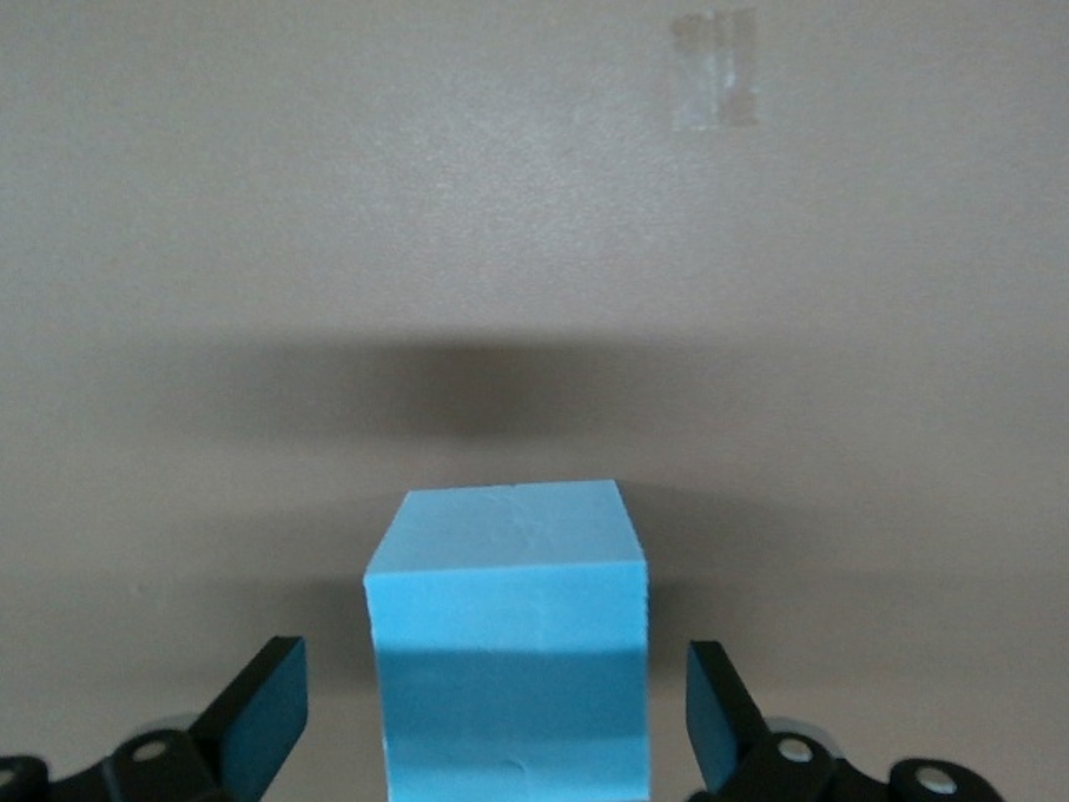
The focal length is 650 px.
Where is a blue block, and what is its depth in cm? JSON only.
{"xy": [506, 592], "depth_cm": 13.9}
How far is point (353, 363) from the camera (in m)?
0.186
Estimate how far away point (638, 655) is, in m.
0.141
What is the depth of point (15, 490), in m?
0.190
